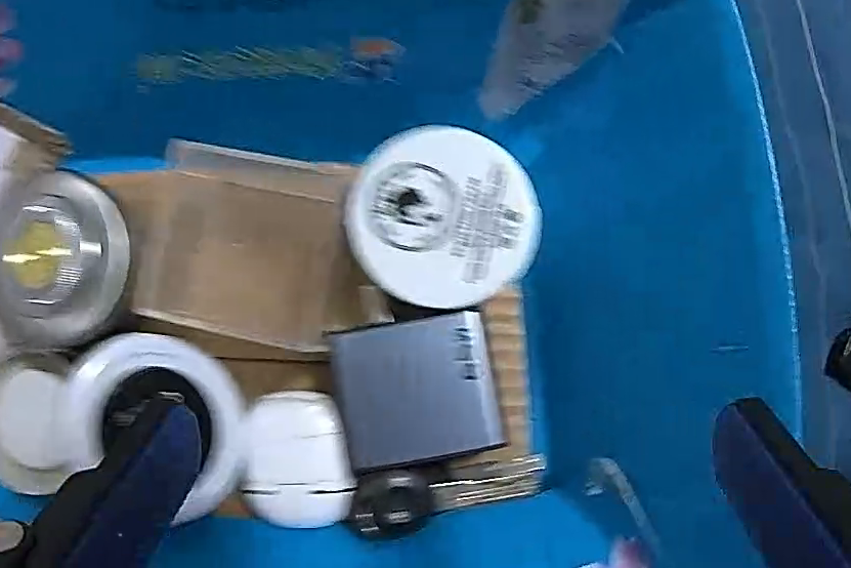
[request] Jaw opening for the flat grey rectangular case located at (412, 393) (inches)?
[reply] 2.2 inches wide.
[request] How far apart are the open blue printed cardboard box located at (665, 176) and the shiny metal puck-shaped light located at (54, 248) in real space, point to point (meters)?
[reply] I'd say 0.216 meters.
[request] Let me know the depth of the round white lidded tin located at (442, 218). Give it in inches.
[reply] I'd say 8.9 inches.
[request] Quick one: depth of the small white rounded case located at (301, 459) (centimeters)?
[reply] 22.1 centimeters, roughly.
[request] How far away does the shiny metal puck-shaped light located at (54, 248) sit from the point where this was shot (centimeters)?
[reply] That's 19.5 centimeters.
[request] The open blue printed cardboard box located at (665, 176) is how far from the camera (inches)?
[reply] The camera is 8.0 inches from the open blue printed cardboard box located at (665, 176).
